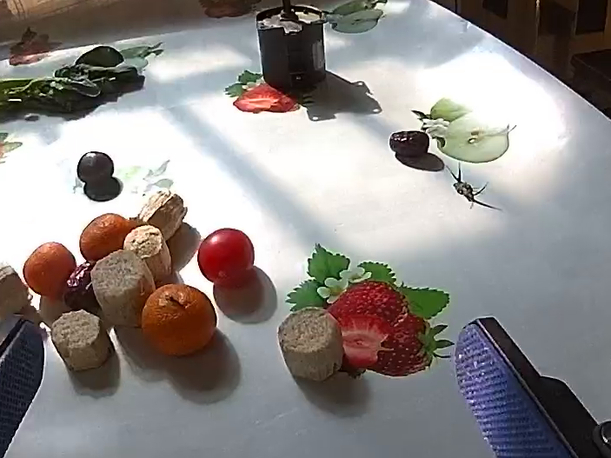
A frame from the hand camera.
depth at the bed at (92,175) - not in view
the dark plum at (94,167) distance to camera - 362 mm
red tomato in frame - yes
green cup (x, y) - can't see any green cup
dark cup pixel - (292,48)
